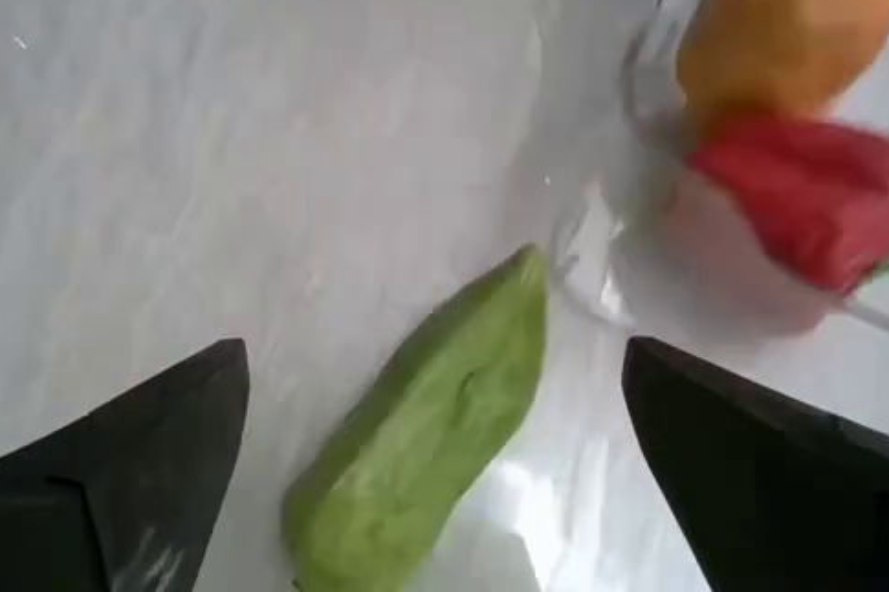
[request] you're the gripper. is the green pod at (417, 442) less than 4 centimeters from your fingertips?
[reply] no
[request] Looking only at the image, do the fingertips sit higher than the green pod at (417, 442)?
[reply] yes
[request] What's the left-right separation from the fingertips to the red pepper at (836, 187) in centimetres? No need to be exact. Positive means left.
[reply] -15
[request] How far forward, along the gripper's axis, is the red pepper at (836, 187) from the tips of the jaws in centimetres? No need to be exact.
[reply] 10
